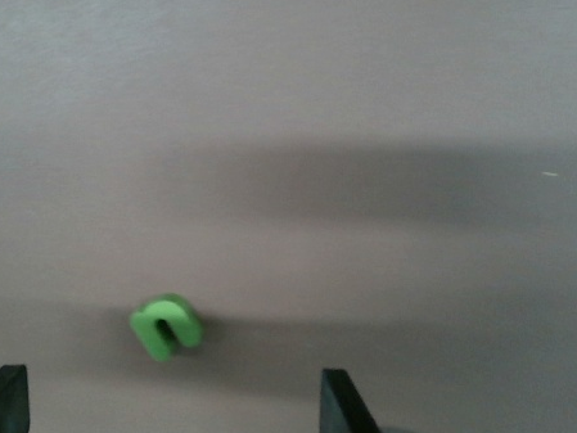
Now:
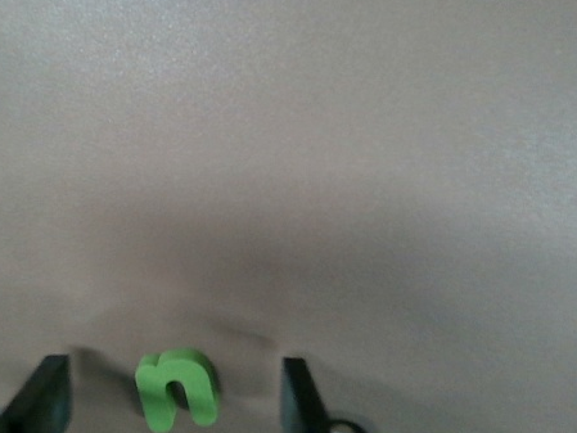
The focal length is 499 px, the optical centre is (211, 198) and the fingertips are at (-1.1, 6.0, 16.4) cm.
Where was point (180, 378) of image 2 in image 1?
[164, 317]
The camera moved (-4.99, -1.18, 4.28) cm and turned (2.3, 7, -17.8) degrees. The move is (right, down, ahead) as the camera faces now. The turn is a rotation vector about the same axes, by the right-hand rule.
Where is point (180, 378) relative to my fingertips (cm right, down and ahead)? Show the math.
Same point in image 1: (164, 317)
Lens distortion: small
With the camera's turn undone = (164, 317) rotated by (-2.3, -7, 17.8) degrees = (63, 311)
Parallax in x = 63 - 180 = -117 px
Pixels from centre = 63 - 211 = -148 px
Depth = (focal length * move right - pixels from centre * move ahead) / parallax = (499 * (-4.99) - (-148) * 4.28) / (-117) = (-2490.01 - (-633.44)) / (-117) = -1856.57 / (-117) = 15.9 cm
Right of the camera = (x - centre x) * depth / focal length = (180 - 211) * 15.9 / 499 = -1.0 cm
Down from the camera = (y - centre y) * depth / focal length = (378 - 198) * 15.9 / 499 = 5.7 cm
From the fingertips = (right, down, depth) - fingertips = (-1.0, 5.7, 15.9) - (-1.1, 6.0, 16.4) = (0.1, -0.3, -0.5) cm
Between the fingers? yes
